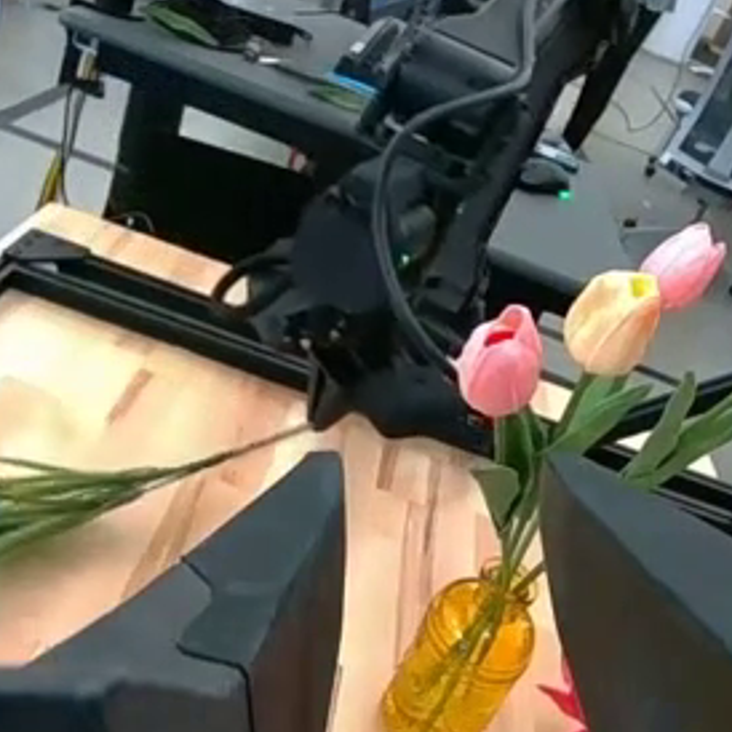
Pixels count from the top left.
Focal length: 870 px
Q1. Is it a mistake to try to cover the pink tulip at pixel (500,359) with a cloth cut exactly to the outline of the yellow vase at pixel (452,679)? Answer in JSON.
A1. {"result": "no"}

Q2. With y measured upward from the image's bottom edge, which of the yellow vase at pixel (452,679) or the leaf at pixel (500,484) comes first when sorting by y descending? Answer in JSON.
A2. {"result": "the leaf"}

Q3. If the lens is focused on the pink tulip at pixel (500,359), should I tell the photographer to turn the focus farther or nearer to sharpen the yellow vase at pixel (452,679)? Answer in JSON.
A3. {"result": "farther"}

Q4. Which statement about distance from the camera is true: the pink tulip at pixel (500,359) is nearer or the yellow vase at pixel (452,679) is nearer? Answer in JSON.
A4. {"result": "the pink tulip is nearer"}

